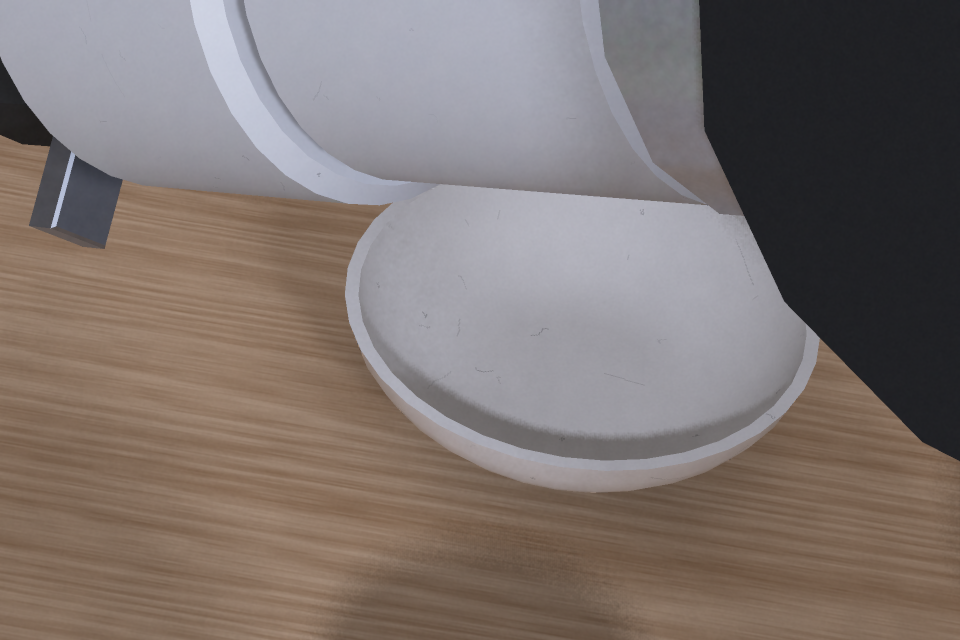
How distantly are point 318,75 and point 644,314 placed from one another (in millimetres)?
264

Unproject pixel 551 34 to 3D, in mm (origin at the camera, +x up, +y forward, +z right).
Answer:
(34, 285, 8)

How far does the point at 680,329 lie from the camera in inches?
22.26

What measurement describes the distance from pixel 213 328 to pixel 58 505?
66 mm

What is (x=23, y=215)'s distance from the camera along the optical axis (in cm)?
58.4

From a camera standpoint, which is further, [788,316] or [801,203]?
[788,316]

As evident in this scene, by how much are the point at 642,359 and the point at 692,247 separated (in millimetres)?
32

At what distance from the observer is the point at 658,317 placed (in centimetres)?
56.9

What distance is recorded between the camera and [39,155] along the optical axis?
1.976 feet

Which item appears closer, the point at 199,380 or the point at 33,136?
the point at 33,136

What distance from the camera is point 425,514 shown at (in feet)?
1.709

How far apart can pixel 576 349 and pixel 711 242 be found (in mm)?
42

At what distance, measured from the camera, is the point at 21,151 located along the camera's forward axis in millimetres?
603

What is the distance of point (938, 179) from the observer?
24.1 cm

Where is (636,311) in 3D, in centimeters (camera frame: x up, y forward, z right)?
(0.2, 57.0, 3.7)

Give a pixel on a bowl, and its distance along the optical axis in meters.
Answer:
(576,333), 0.564 meters

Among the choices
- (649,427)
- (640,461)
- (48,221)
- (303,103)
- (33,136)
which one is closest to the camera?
(303,103)

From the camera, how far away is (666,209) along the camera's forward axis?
1.880 feet
